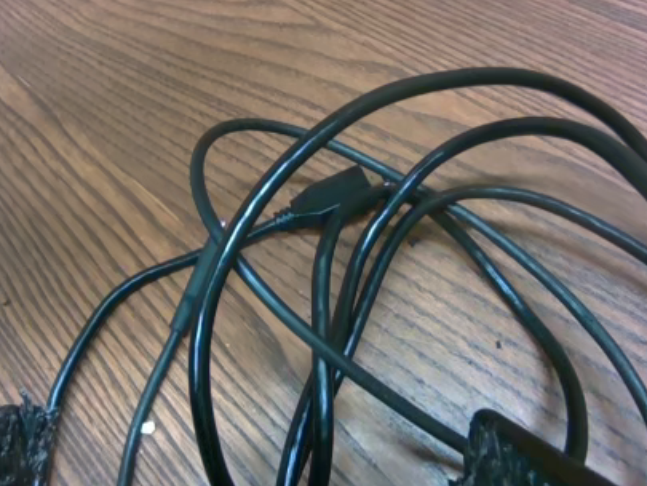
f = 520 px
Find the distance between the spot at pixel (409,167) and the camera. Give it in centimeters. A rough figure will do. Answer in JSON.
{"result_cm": 21}

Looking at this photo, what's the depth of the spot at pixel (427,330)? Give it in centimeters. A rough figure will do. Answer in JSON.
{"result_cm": 18}

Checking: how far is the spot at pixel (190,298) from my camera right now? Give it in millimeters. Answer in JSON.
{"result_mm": 179}

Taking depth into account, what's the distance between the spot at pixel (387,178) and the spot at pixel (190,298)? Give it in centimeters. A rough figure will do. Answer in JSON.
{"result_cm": 8}

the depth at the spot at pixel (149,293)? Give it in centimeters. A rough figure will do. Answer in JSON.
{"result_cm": 18}

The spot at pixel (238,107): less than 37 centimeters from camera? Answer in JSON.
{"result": true}

